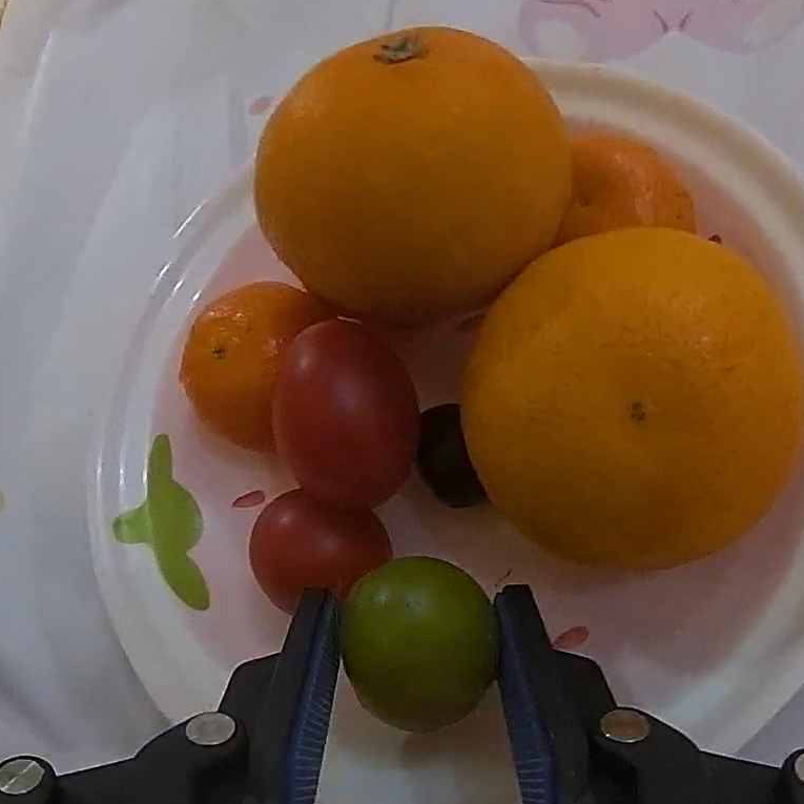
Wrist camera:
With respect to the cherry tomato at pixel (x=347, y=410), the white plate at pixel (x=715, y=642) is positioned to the right in the frame.
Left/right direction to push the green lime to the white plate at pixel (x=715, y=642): right.
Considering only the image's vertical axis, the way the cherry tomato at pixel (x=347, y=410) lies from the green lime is up.
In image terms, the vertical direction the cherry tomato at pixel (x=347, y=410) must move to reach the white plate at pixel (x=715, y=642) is down.
